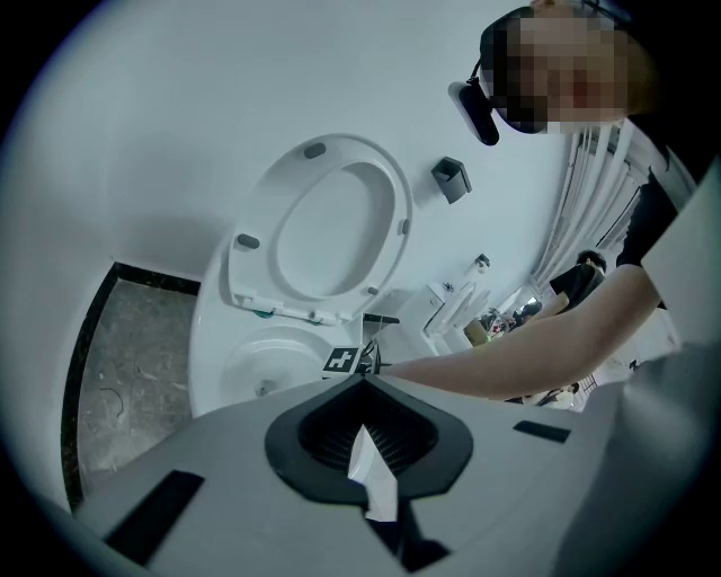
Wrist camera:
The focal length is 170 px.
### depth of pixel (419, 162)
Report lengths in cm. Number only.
56.2

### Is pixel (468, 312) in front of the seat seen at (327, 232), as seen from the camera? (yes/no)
no

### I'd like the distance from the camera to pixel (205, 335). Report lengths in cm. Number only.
23.8

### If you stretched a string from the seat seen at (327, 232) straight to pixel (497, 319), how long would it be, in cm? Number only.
252.7

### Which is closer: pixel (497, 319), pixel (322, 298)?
pixel (322, 298)

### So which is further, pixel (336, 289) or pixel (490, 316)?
pixel (490, 316)

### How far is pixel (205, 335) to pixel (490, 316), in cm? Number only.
258.1

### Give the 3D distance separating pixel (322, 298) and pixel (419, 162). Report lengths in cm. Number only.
64.1

